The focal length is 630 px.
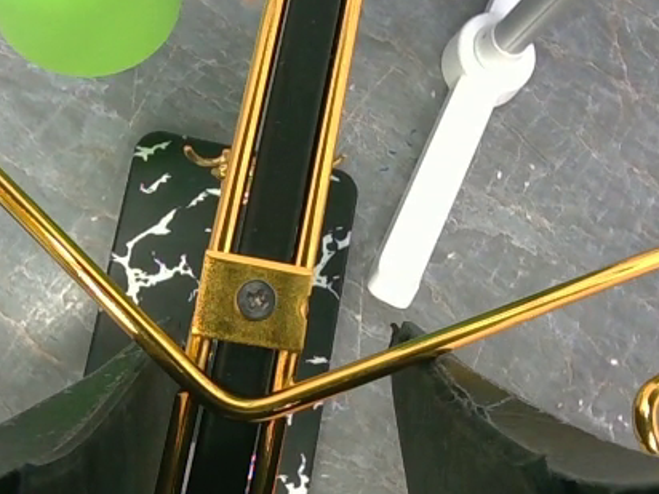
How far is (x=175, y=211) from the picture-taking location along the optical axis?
1.227 feet

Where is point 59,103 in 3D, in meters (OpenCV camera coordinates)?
(-0.169, -0.090, 0.385)

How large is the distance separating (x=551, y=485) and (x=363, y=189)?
363 millimetres

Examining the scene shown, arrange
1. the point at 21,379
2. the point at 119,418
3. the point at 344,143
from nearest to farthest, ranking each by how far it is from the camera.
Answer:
the point at 119,418, the point at 21,379, the point at 344,143

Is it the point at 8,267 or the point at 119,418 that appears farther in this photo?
the point at 8,267

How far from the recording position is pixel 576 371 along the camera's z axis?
0.432 meters

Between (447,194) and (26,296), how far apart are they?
0.269 metres

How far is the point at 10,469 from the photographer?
0.063 metres

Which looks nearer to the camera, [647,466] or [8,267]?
[647,466]

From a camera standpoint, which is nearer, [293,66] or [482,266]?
[293,66]

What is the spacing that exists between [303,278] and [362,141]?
293mm

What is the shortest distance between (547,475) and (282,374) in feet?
0.268

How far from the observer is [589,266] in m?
0.448

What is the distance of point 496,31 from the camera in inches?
16.19

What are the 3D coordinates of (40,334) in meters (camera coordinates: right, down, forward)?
(-0.172, 0.052, 0.359)

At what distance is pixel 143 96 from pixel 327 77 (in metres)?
0.267

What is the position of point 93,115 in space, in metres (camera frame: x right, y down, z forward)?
(-0.149, -0.083, 0.389)

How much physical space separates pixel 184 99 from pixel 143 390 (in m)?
0.325

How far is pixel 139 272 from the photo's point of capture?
1.200 ft

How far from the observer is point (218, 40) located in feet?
1.364

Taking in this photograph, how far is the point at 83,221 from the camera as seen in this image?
14.82 inches

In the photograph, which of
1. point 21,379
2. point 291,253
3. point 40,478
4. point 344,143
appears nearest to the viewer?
point 40,478

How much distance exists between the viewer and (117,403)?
0.307 ft
